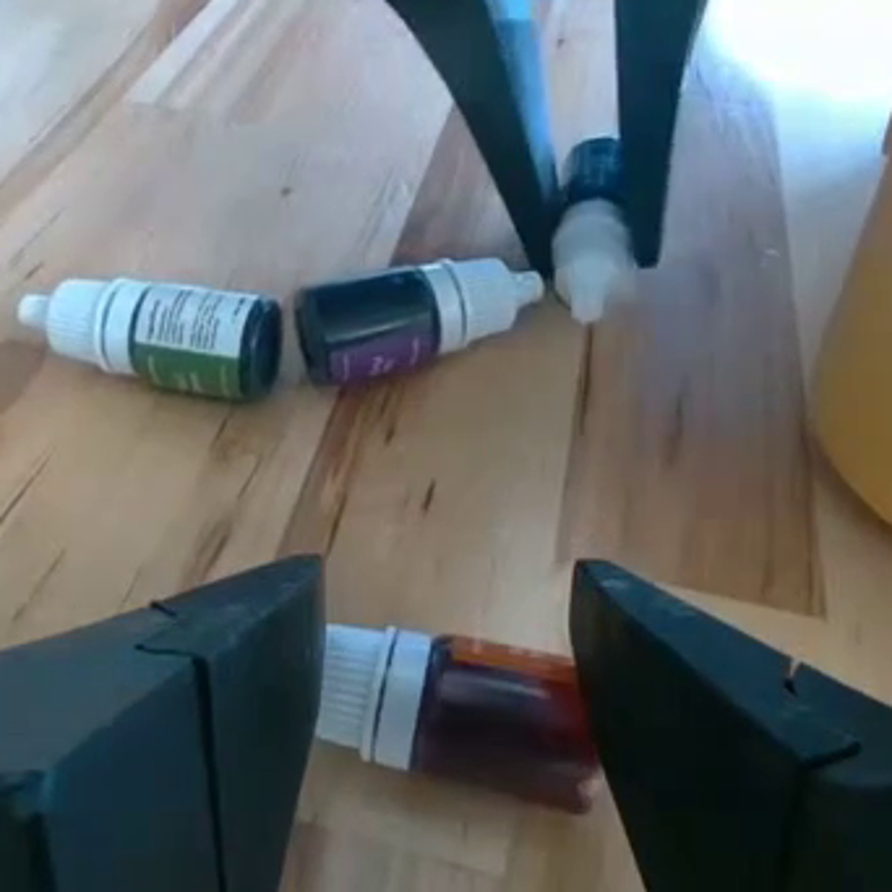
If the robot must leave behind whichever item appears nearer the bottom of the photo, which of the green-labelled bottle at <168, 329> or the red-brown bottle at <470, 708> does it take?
the green-labelled bottle
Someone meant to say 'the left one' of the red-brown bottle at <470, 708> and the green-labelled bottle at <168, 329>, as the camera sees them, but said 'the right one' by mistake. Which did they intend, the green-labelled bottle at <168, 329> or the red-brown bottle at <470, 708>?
the green-labelled bottle
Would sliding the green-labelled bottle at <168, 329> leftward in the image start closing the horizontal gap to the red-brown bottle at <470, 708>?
no
